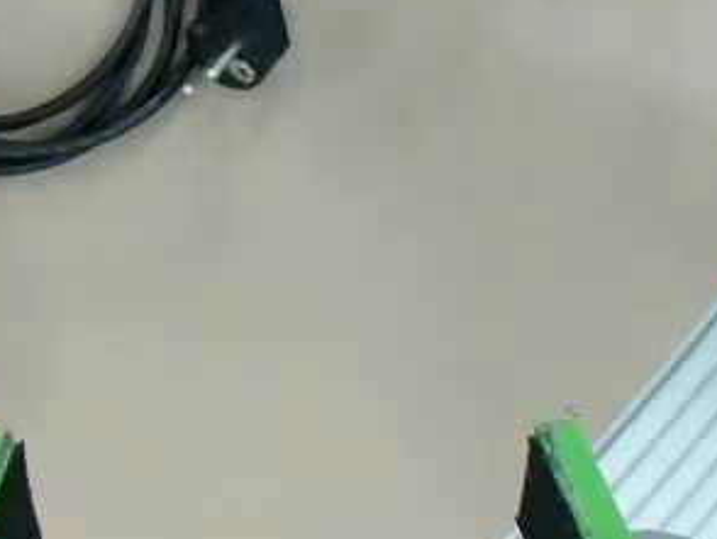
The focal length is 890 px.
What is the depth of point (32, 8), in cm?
34.0
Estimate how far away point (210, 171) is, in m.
0.36
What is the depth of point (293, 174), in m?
0.36
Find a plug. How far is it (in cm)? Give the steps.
Location: (240, 40)
Edges: (194, 23), (286, 27)
Size in the image = sqrt((286 - 194)**2 + (27 - 23)**2) = 92 px
True size ~ 3.6 cm
Distance from the camera = focal length * true size / size in the image = 890 * 3.6 / 92 = 34.8 cm
